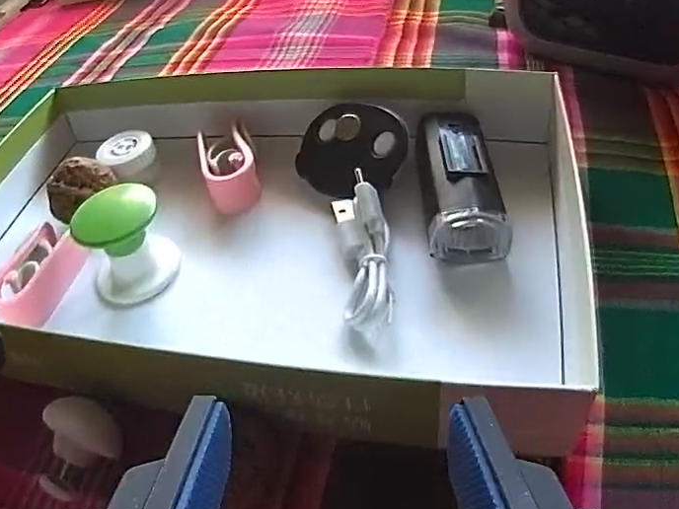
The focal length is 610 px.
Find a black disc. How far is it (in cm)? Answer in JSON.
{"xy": [353, 147], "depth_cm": 22.9}
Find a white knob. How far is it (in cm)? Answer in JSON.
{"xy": [82, 433], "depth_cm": 15.5}
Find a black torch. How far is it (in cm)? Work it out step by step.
Location: (462, 191)
Endpoints: (423, 192), (499, 183)
Size in pixels = sqrt((499 - 423)^2 + (192 - 183)^2) = 77 px
Real size ≈ 2.6 cm
Distance = focal length * real size / size in pixels = 610 * 2.6 / 77 = 20.6 cm
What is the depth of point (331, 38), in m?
0.34
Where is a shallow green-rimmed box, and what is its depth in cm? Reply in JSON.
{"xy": [575, 231], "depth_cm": 17.1}
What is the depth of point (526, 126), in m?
0.24
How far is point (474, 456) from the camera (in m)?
0.10
